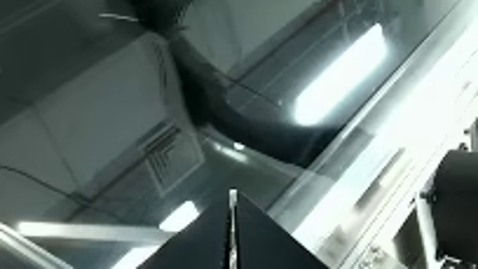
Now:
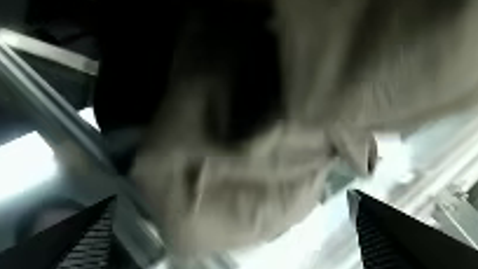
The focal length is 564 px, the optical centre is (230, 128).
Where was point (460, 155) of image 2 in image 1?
[374, 217]
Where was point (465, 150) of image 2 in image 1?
[378, 212]
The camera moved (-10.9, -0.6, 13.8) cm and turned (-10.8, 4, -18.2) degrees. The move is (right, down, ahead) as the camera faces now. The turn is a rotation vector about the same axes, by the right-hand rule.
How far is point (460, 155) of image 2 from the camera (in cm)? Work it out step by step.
Same point in image 1: (374, 217)
Lens distortion: small
Without the rotation = (374, 217) rotated by (10.8, -4, 18.2) degrees = (314, 144)
Parallax in x = 314 - 460 = -146 px
Pixels from centre = 314 - 230 = 84 px
Depth = (focal length * move right - pixels from centre * move ahead) / parallax = (564 * (-10.9) - 84 * 13.8) / (-146) = (-6147.6 - 1159.2) / (-146) = -7306.8 / (-146) = 50.0 cm
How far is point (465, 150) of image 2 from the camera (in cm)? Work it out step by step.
Same point in image 1: (378, 212)
Lens distortion: small
Without the rotation = (378, 212) rotated by (10.8, -4, 18.2) degrees = (319, 141)
Parallax in x = 319 - 465 = -146 px
Pixels from centre = 319 - 230 = 89 px
Depth = (focal length * move right - pixels from centre * move ahead) / parallax = (564 * (-10.9) - 89 * 13.8) / (-146) = (-6147.6 - 1228.2) / (-146) = -7375.8 / (-146) = 50.5 cm
